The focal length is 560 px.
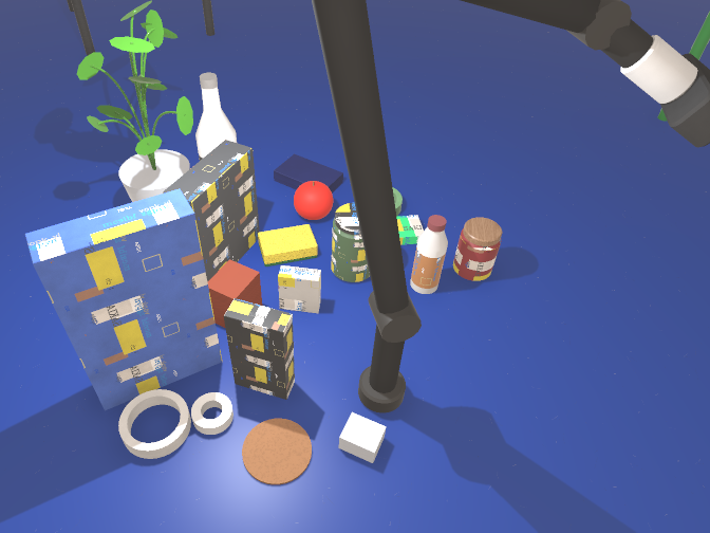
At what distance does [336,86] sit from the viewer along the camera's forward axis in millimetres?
476

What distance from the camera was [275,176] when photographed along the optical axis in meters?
1.247

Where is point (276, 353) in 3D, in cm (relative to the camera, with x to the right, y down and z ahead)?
(-11.2, 12.3, 78.1)

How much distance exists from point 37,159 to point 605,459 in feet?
4.286

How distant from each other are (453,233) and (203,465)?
66.8 cm

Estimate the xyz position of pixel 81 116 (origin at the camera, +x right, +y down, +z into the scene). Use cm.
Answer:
(-71.1, -38.9, 141.1)

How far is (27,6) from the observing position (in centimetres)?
190.6

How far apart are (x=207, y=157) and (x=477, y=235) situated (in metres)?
0.491

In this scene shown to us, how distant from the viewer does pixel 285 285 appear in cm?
94.4

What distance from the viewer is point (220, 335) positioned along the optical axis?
3.083ft

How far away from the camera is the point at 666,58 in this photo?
657 mm

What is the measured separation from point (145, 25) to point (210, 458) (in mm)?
708

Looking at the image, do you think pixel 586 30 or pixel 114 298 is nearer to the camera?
pixel 586 30

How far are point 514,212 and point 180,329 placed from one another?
2.500 feet

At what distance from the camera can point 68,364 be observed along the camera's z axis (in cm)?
87.9

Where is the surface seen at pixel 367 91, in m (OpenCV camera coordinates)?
(0.010, -0.150, 0.479)

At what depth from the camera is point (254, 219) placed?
1.070 meters

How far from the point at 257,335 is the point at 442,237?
37.1 centimetres

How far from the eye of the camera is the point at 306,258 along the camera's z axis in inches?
42.54
